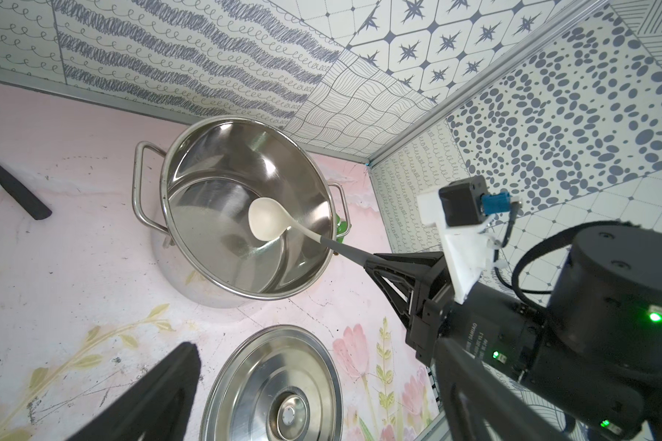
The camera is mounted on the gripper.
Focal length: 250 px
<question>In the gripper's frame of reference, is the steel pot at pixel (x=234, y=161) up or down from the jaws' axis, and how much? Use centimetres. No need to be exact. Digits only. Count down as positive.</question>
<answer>4</answer>
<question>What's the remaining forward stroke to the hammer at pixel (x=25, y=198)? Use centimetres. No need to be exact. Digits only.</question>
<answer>23</answer>
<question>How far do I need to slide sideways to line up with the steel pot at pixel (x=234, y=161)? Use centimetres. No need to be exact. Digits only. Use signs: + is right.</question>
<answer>-16</answer>
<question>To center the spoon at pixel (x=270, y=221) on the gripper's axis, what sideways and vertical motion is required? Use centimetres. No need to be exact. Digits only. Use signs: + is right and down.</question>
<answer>-8, 12</answer>
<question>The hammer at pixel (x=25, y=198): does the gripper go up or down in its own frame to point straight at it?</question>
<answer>down</answer>
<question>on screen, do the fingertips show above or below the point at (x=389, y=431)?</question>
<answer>above</answer>
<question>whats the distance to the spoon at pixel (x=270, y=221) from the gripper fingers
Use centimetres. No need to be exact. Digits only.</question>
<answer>36</answer>
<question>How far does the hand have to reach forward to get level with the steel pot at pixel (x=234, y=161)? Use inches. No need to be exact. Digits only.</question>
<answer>16</answer>
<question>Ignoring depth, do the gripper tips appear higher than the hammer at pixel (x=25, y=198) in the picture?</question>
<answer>no</answer>
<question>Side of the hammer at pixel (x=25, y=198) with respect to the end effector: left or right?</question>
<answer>left</answer>
